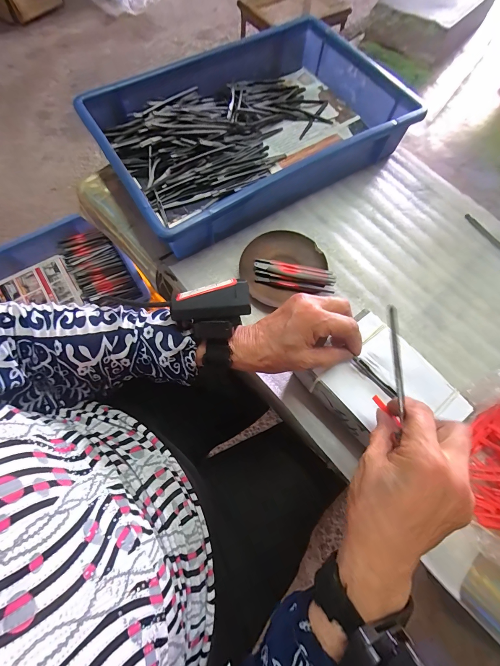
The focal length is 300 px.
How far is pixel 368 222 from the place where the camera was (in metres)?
0.445

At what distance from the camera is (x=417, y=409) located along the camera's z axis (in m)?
0.222

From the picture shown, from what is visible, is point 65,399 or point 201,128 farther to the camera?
point 201,128

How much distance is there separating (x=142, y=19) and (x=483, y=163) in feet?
6.264

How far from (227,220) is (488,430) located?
1.283ft

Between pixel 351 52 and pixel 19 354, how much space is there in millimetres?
614

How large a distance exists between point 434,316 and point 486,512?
0.224 metres

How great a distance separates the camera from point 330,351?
0.289m

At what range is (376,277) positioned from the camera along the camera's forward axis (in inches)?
16.24

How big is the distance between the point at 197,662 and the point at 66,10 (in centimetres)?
233.3

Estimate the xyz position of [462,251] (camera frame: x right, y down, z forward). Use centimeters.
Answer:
(30.2, -11.6, 42.7)

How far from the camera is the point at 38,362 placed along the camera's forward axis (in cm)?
26.5

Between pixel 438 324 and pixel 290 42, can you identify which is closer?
pixel 438 324

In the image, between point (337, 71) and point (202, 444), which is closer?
point (202, 444)

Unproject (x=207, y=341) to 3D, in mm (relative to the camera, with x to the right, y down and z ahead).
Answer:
(-38, 8, 270)

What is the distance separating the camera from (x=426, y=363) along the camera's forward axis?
1.002 ft

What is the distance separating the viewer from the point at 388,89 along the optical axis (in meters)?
0.450

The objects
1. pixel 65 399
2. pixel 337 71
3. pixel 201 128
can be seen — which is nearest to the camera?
pixel 65 399

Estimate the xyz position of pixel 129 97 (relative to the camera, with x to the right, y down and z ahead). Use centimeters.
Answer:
(-18.0, -35.3, 44.9)

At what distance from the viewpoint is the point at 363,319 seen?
327mm

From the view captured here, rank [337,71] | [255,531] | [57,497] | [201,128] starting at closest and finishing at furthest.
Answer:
[57,497] < [255,531] < [201,128] < [337,71]

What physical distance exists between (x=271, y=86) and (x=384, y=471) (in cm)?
60.4

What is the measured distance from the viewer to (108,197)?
0.459m
